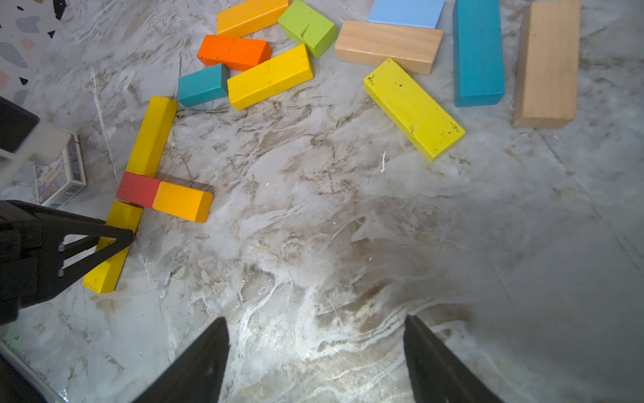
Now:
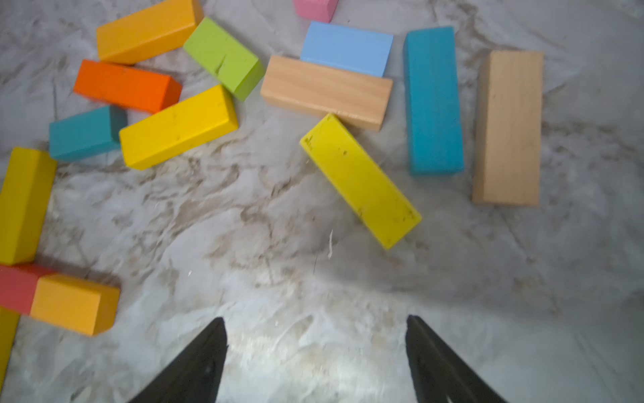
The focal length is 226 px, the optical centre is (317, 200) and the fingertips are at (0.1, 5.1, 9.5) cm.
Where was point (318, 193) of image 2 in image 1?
[375, 123]
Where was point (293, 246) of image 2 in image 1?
[352, 163]
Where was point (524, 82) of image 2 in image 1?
[562, 22]
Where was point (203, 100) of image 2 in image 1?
[290, 55]
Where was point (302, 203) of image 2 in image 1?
[361, 131]
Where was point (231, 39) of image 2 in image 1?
[315, 12]
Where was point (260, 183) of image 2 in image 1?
[327, 118]
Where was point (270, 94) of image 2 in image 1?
[342, 47]
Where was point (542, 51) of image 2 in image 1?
[582, 2]
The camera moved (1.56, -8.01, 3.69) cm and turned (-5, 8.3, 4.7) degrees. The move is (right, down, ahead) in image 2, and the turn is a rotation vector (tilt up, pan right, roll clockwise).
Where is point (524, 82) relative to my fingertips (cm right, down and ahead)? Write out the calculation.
In image 1: (562, 22)
Lens distortion: small, but non-square pixels can throw off triangulation
Estimated depth ≈ 13.6 cm
Right of the camera ≈ 12.5 cm
Down from the camera ≈ -6.6 cm
From the fingertips = (right, down, depth) - fingertips = (12.5, -6.6, 13.6) - (0.1, 5.1, 9.5) = (12.4, -11.7, 4.1) cm
Would closing now pinch that exact spot? no
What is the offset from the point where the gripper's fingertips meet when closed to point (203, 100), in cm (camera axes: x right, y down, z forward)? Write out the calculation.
In image 1: (290, 55)
Lens distortion: small, but non-square pixels can throw off triangulation
Estimated depth ≈ 16.8 cm
Right of the camera ≈ -8.5 cm
Down from the camera ≈ -6.9 cm
From the fingertips = (right, down, depth) - fingertips = (-8.5, -6.9, 16.8) - (0.1, 5.1, 9.5) = (-8.6, -12.0, 7.3) cm
Would closing now pinch that exact spot? no
